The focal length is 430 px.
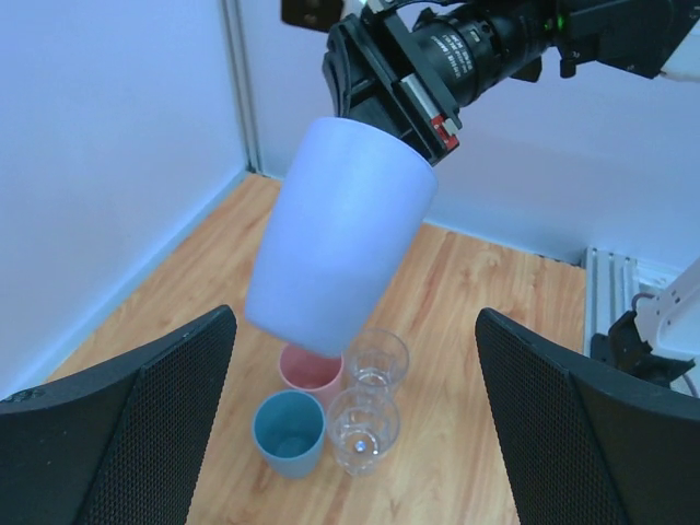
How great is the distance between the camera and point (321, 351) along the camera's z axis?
0.657 feet

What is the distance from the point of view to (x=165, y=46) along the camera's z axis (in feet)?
2.126

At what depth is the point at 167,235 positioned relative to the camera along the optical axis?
772mm

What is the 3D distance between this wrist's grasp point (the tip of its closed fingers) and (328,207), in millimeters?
62

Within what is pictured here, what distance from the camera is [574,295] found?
0.732 metres

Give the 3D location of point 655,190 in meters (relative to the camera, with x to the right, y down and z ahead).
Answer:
(0.491, -0.123, 0.695)

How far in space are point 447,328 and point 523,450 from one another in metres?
0.574

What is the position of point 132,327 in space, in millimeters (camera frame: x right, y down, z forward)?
(-343, 95, 648)

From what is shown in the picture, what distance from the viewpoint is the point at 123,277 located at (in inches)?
27.64

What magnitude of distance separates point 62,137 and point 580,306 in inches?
31.76

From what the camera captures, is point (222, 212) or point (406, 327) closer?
point (406, 327)

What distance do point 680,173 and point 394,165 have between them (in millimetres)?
688

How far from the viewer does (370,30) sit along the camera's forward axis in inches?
9.67

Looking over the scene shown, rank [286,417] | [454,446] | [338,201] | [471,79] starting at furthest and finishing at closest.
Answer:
[454,446] → [286,417] → [471,79] → [338,201]

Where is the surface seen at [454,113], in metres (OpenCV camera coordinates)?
(0.056, -0.088, 0.245)

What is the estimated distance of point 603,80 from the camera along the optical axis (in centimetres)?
61.4

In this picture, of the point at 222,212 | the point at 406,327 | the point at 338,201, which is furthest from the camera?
the point at 222,212

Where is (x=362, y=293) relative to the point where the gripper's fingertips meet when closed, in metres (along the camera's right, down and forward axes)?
(0.004, -0.008, 0.049)

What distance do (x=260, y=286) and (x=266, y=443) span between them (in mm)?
344

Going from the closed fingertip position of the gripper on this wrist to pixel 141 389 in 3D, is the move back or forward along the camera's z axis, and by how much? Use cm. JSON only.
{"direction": "back", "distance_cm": 6.4}

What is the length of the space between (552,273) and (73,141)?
77.5 centimetres

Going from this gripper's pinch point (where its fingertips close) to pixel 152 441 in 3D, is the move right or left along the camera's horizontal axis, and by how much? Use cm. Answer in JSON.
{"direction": "left", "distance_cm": 4.3}

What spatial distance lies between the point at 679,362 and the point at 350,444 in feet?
1.313

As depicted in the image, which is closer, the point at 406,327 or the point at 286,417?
the point at 286,417

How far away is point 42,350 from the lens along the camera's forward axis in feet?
1.968

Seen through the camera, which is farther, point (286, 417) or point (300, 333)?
point (286, 417)

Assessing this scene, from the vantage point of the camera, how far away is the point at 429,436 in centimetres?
55.4
